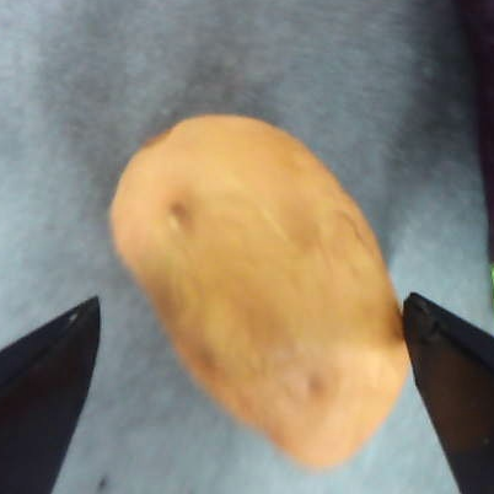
Distance and direction, both horizontal and vertical, from the gripper's aim to the potato (centimetres)? No need to be exact. Spell it out. Answer: Right: zero centimetres, up: two centimetres
